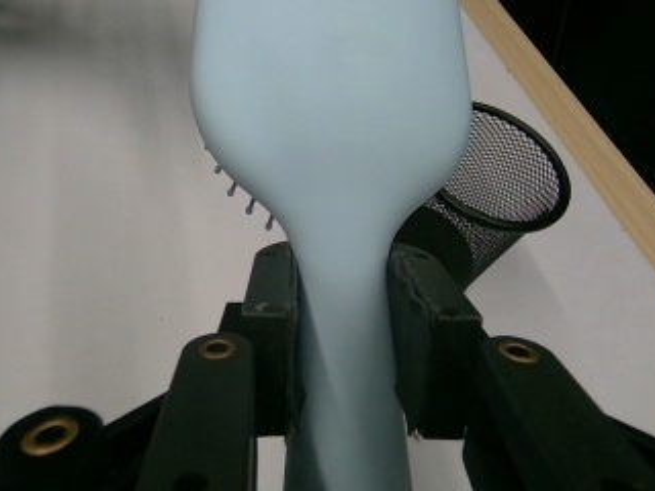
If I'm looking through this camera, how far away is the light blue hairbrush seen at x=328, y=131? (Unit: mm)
The depth is 84 mm.
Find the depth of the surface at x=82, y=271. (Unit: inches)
Around 10.0 in.
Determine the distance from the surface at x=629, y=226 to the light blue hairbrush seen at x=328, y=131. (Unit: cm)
Looks like 42.3 cm.
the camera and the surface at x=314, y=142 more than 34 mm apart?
Yes.
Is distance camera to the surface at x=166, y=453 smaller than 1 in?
No.
